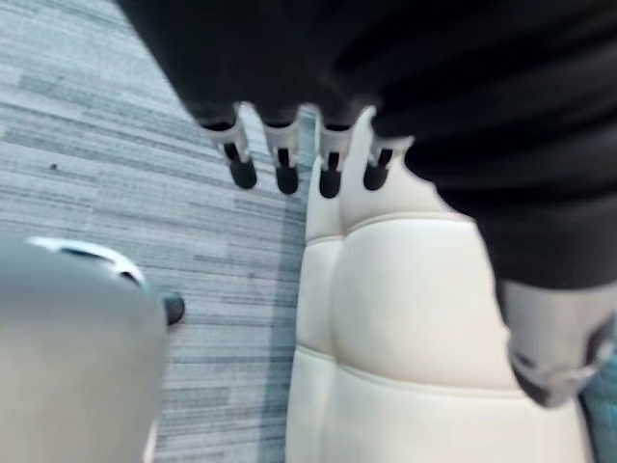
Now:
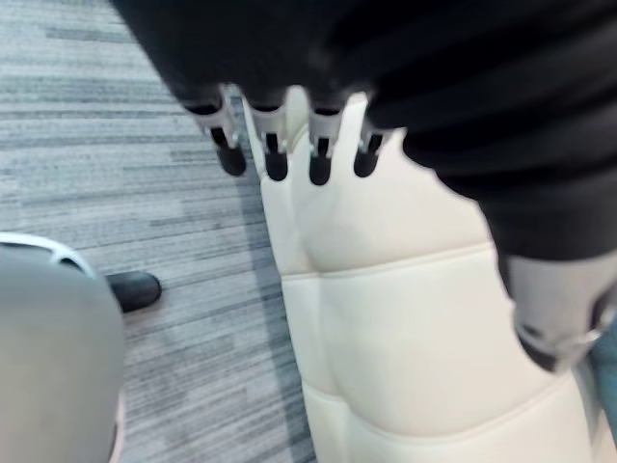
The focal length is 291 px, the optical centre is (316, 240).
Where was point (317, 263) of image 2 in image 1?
[339, 350]
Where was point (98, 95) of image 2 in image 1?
[192, 137]
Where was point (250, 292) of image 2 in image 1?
[260, 349]
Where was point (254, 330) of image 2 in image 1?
[252, 390]
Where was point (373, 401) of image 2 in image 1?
out of view
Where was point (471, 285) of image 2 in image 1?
[497, 434]
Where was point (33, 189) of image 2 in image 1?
[108, 200]
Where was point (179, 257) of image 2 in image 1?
[208, 295]
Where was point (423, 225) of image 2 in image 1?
[460, 353]
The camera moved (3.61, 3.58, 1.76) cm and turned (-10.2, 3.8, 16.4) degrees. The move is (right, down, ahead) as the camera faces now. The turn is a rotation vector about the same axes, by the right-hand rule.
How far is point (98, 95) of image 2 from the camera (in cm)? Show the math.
Same point in image 1: (192, 137)
Lens distortion: small
Corrected for the turn = (192, 137) rotated by (10.2, -3.8, -16.4) degrees = (123, 118)
Shift in x = 123 - 98 = 25 px
Pixels from centre = 123 - 316 = -193 px
Depth = (focal length · move right - pixels from centre · move ahead) / shift = (291 · 3.61 - (-193) · 1.76) / 25 = (1050.51 - (-339.68)) / 25 = 1390.19 / 25 = 55.6 cm
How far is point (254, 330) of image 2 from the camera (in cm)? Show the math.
Same point in image 1: (252, 390)
Lens distortion: small
Corrected for the turn = (252, 390) rotated by (10.2, -3.8, -16.4) degrees = (273, 345)
Shift in x = 273 - 254 = 19 px
Pixels from centre = 273 - 316 = -43 px
Depth = (focal length · move right - pixels from centre · move ahead) / shift = (291 · 3.61 - (-43) · 1.76) / 19 = (1050.51 - (-75.68)) / 19 = 1126.19 / 19 = 59.3 cm
